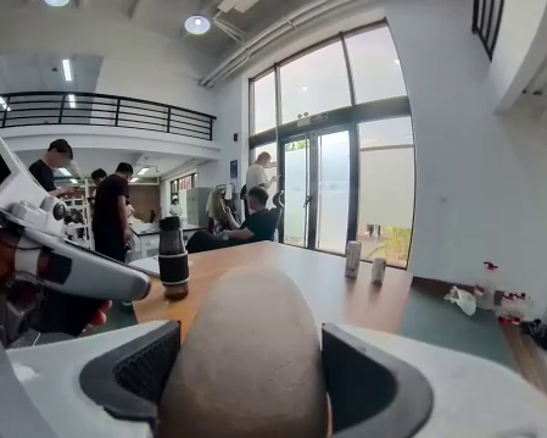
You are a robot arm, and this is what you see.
Say the depth of pixel [96, 126]. Report lengths in feet. -> 8.2 ft
Need to know the nearer one: pixel [295, 77] or pixel [388, 225]. -> pixel [388, 225]
Based on this photo, what's the distance between pixel [295, 77] and pixel [291, 193] (feet)? -> 8.3 ft
how far pixel [388, 225] from pixel [338, 84]
Report lengths in feet. -> 8.5 ft
Pixel [216, 175] from pixel [96, 126], distance (feet)? -> 10.2 ft
